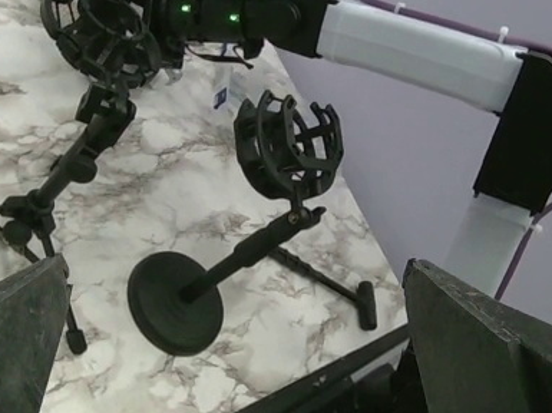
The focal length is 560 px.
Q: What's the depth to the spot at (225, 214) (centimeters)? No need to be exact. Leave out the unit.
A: 71
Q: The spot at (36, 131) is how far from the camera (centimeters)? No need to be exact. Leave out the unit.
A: 56
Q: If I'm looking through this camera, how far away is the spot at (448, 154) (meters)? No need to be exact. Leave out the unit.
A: 0.92
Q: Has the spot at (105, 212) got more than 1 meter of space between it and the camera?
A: no
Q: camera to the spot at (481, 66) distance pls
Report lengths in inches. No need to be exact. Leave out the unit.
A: 19
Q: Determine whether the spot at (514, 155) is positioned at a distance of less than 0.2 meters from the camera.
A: no
